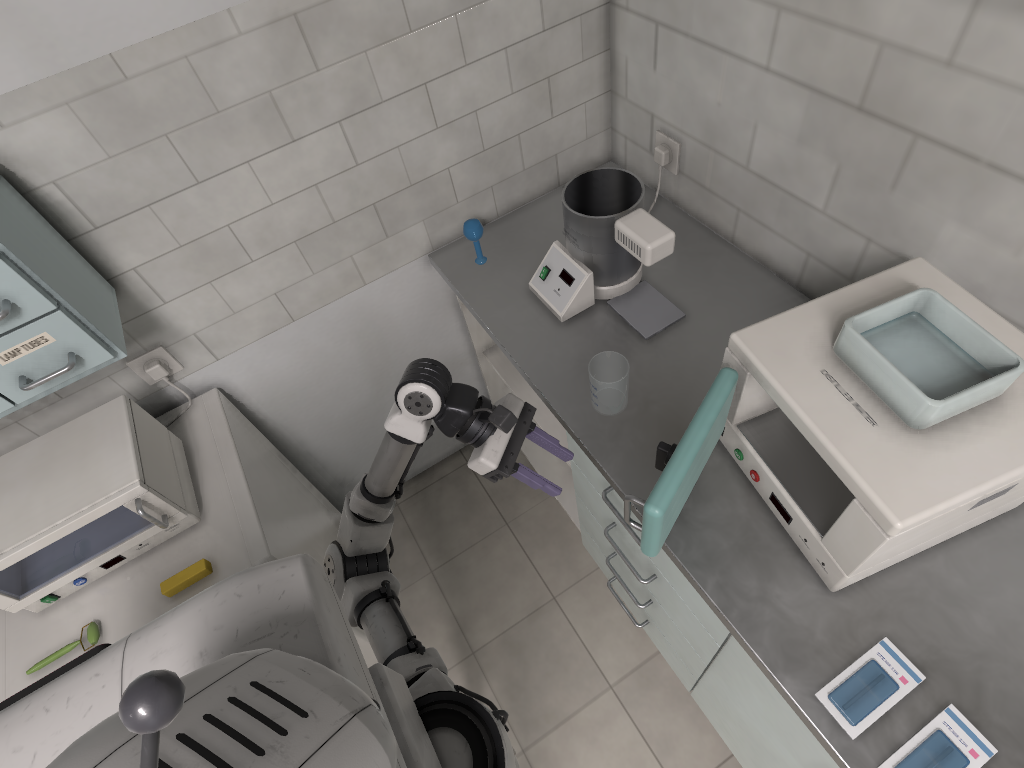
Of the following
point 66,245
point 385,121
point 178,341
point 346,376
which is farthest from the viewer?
point 346,376

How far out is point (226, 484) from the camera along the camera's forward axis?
1.227 meters

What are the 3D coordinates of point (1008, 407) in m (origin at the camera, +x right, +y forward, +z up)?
(0.629, 0.713, -0.030)

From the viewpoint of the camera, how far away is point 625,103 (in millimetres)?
1420

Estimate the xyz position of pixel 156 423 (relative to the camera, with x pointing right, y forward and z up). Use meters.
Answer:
(-0.775, 1.227, -0.086)

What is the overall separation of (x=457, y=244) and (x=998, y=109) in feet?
3.560

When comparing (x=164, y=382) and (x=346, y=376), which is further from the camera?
(x=346, y=376)

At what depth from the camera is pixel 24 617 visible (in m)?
1.115

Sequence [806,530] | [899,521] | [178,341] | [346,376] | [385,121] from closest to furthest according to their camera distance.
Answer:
[899,521]
[806,530]
[385,121]
[178,341]
[346,376]

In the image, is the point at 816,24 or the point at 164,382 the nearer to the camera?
the point at 816,24

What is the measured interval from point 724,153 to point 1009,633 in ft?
3.209

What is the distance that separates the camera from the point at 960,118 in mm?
788

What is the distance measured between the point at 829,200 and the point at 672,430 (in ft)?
1.687

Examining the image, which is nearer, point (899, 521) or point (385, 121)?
point (899, 521)

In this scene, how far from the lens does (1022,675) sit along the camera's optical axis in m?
0.769

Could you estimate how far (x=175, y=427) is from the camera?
53.01 inches

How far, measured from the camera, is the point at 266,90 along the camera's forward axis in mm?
1047

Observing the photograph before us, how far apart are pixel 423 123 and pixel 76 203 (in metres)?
0.680

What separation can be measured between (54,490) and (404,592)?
1.103 m

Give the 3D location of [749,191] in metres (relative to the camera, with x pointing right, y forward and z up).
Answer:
(0.509, 1.205, 0.412)

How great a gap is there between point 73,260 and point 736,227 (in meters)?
1.347

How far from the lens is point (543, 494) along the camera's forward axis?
2.021 metres

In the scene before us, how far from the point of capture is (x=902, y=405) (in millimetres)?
709
